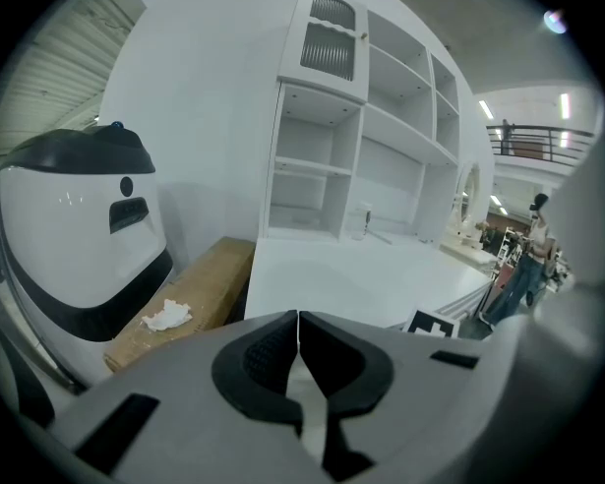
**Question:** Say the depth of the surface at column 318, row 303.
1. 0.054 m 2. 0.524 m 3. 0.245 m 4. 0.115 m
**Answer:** 3.

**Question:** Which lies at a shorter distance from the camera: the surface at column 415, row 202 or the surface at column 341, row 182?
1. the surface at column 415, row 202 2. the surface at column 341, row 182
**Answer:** 2.

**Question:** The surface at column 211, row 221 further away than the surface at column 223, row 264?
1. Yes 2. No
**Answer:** 1.

